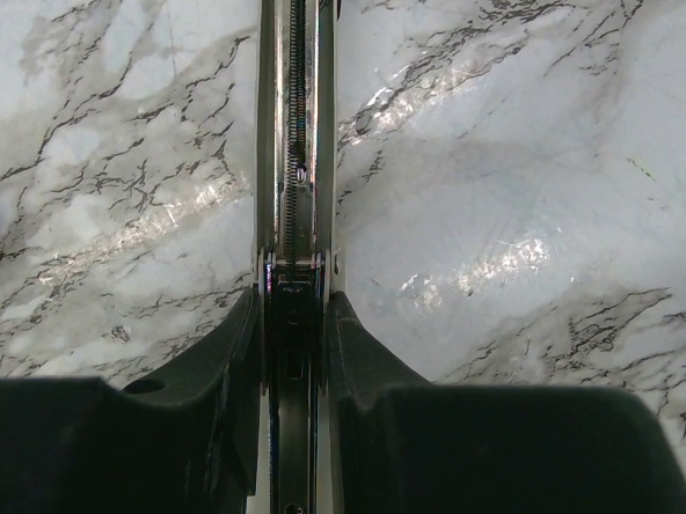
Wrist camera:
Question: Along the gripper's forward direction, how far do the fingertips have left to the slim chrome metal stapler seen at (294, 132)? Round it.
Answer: ~2 cm

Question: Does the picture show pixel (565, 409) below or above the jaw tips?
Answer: below

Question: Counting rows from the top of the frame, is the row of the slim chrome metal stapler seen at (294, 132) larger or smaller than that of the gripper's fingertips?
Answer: smaller

